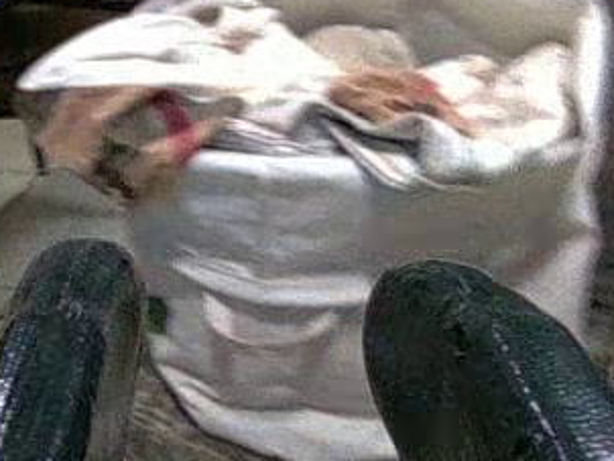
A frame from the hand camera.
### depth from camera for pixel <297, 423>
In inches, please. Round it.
approx. 25 in

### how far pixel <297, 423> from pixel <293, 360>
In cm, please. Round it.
approx. 6 cm

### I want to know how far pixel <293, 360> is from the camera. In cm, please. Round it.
approx. 60 cm

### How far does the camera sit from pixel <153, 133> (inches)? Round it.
approx. 21 in

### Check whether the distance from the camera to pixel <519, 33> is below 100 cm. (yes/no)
yes

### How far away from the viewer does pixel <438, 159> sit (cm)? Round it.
approx. 47 cm

